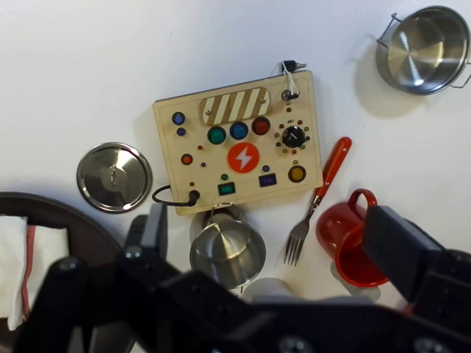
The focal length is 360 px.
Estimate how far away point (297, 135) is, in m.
0.43
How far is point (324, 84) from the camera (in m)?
0.46
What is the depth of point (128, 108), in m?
0.46
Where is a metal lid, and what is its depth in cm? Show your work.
Location: (114, 175)
Opposite edges: (77, 177), (151, 177)
Apparent span = 151 - 77 = 74 px
Actual span ≈ 10.0 cm
Depth = focal length * actual span / apparent span = 360 * 10.0 / 74 = 48.6 cm
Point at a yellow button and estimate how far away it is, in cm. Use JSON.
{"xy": [297, 170], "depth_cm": 45.0}
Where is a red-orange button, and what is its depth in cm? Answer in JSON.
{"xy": [186, 158], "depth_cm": 44.4}
